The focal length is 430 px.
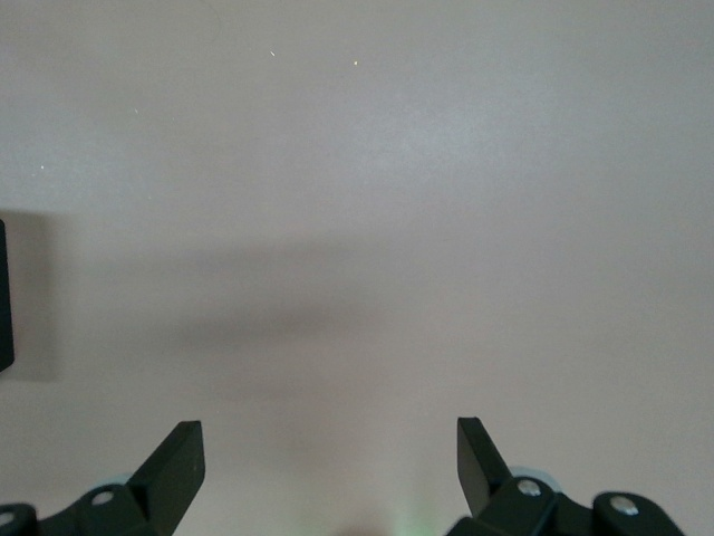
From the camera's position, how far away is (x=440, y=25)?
549 mm

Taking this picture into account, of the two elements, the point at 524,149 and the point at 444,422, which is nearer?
the point at 524,149

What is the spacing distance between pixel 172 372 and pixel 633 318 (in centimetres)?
68.1

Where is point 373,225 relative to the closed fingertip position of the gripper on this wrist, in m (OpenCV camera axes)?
(0.029, -0.122, 0.435)

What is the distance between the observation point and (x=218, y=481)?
68.0 centimetres

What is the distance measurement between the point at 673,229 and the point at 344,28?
52.1 centimetres

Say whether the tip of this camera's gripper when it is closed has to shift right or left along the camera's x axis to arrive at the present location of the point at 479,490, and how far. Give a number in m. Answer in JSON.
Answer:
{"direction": "right", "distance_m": 0.045}

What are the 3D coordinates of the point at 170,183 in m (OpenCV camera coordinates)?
(-0.262, -0.119, 0.593)

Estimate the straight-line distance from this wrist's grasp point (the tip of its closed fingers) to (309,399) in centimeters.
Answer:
50.8

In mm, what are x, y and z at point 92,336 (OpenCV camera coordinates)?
(-399, 100, 638)

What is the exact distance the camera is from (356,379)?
2.107 feet

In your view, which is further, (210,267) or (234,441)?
(234,441)

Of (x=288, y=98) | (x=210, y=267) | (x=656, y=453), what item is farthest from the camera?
(x=656, y=453)

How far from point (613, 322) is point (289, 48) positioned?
1.922 feet

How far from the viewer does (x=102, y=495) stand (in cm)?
10.4

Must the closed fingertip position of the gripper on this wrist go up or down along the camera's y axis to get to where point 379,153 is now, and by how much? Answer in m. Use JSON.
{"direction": "up", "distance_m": 0.216}

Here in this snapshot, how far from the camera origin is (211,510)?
69.1 centimetres

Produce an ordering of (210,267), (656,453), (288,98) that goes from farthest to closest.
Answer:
(656,453) > (210,267) > (288,98)

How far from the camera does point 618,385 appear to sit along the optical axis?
2.087ft

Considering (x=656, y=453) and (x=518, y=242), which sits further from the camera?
(x=656, y=453)

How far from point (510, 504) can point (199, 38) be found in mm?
628

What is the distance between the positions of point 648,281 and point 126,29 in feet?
2.58

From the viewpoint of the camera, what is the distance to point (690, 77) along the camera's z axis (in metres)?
0.55

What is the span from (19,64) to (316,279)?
484 millimetres

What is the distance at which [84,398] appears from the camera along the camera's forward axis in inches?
25.87

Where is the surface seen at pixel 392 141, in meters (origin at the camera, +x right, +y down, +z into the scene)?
(0.043, -0.172, 0.577)

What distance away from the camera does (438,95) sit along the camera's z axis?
565 millimetres
